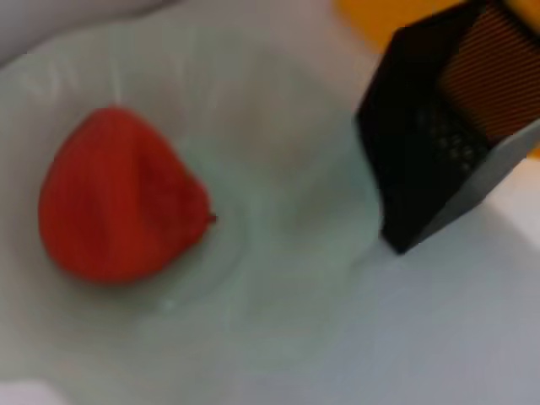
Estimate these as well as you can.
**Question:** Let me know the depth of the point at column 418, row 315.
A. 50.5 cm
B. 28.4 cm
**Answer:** B

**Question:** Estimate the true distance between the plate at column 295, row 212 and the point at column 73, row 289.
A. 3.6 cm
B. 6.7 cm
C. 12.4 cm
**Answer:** C

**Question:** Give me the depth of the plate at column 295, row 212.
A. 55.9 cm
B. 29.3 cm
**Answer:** B

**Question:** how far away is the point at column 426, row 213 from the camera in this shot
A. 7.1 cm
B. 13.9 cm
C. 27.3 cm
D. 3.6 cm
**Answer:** C

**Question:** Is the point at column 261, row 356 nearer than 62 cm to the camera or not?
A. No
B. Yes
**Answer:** B

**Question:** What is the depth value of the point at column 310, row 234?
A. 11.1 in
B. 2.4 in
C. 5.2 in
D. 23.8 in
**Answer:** A

